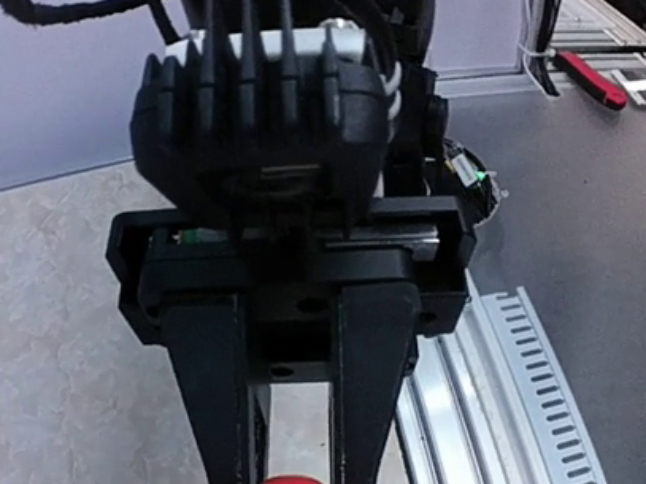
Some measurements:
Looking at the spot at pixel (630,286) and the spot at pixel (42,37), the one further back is the spot at pixel (42,37).
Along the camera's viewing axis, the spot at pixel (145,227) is 15 cm out.
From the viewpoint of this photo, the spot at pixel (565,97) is 63 cm away.
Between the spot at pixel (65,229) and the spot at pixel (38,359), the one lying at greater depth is the spot at pixel (65,229).
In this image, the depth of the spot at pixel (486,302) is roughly 43 cm.
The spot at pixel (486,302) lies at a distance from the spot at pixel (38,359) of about 36 cm.
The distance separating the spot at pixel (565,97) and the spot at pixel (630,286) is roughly 29 cm.
